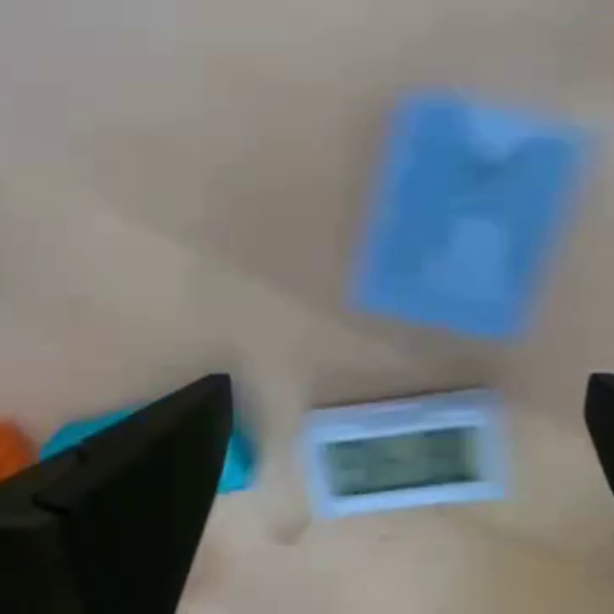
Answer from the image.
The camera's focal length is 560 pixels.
**how much left or right till im lined up with the blue block
Answer in millimeters. No need to be exact.**
right: 14

**Along the approach axis only, how far from the fingertips to the blue block? Answer in millimeters. No need to be exact. Digits only.**
33

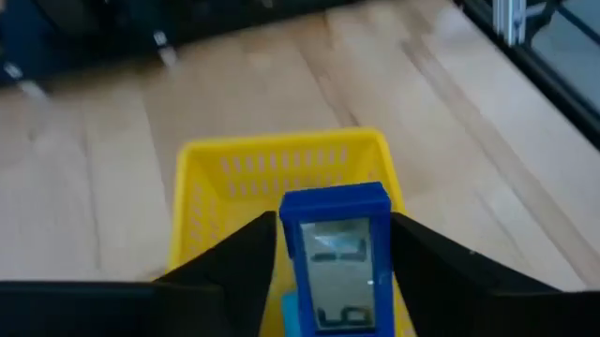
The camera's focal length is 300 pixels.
**how much left or right till im lined up with the yellow tray @ column 280, row 164
Answer in millimeters. No need to be exact.**
left: 23

**Along the approach axis only, how far from the fingertips to the yellow tray @ column 280, row 164? Answer in millimeters. No need to be exact. Digits only.**
74

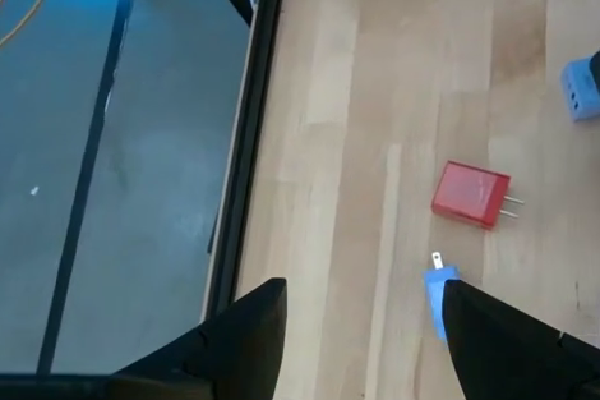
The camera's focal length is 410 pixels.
**how much left or right till im lined up with the red charger @ column 472, row 193
Answer in millimeters. No need to be exact.**
right: 116

**Along the approach axis only, how far from the fingertips to the red charger @ column 472, row 193? Answer in millimeters. No need to be exact. Digits only.**
247

